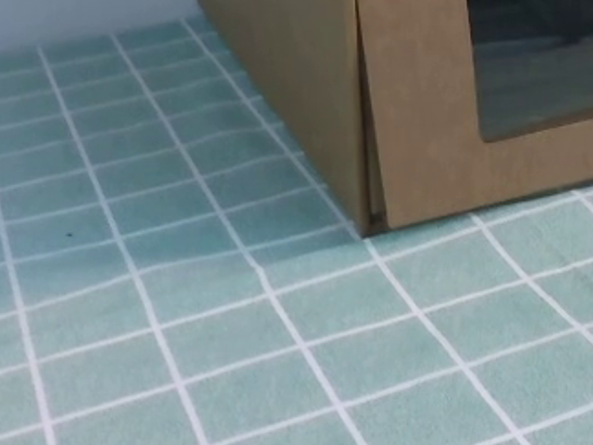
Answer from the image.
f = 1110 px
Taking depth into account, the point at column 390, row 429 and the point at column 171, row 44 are 0.391 m apart.
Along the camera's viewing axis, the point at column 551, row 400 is 0.373 m out.
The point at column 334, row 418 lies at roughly 0.376 m from the camera.
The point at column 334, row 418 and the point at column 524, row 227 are 0.142 m apart.
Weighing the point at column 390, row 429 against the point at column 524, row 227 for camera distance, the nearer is the point at column 390, row 429.
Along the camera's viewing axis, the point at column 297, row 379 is 0.397 m out.
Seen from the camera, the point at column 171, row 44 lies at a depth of 0.698 m.
